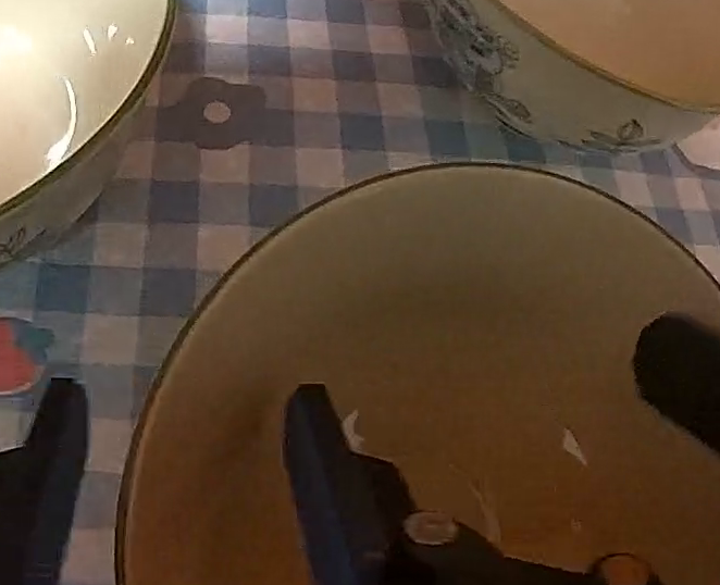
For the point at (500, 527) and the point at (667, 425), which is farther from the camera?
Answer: point at (500, 527)
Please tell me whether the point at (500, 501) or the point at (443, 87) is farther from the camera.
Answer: point at (443, 87)
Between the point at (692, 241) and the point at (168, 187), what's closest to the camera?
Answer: point at (168, 187)
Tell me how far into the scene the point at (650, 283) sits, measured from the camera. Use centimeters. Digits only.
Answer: 12.9
